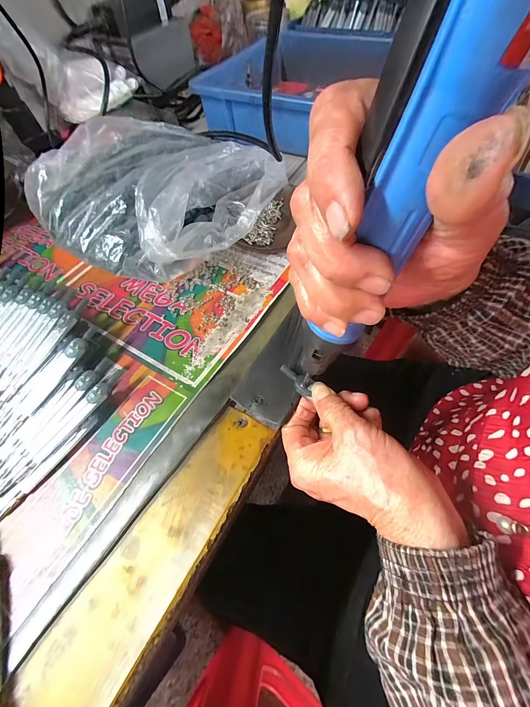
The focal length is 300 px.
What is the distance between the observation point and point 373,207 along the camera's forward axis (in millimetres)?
105

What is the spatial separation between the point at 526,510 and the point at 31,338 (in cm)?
39.1

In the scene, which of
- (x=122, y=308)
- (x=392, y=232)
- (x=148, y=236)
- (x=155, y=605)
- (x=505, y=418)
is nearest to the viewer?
(x=392, y=232)

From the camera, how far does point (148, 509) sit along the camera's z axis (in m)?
0.210

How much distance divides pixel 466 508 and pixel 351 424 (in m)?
0.125

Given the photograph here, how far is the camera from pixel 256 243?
1.121 feet

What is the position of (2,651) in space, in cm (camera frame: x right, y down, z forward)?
(-15.2, 17.3, 17.2)

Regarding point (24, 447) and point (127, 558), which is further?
point (24, 447)

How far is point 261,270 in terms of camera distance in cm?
33.1

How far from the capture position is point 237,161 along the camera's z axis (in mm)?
385

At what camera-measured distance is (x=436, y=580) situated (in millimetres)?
145

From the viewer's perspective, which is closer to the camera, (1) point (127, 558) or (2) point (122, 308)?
(1) point (127, 558)

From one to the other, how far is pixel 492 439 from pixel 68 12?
840mm

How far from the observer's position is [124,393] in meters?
0.260

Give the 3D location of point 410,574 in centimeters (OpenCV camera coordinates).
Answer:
(7.4, 11.2, 15.1)

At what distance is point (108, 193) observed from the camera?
0.339 m

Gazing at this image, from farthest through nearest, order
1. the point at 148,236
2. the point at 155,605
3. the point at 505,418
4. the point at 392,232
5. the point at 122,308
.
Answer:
the point at 122,308 → the point at 148,236 → the point at 505,418 → the point at 155,605 → the point at 392,232

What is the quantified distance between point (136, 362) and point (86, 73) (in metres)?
0.544

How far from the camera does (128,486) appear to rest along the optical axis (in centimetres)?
21.6

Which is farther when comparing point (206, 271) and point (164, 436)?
point (206, 271)

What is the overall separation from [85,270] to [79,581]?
0.309 meters

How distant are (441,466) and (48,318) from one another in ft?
1.261

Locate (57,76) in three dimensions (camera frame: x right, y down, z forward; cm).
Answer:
(-32.9, -43.9, 47.0)
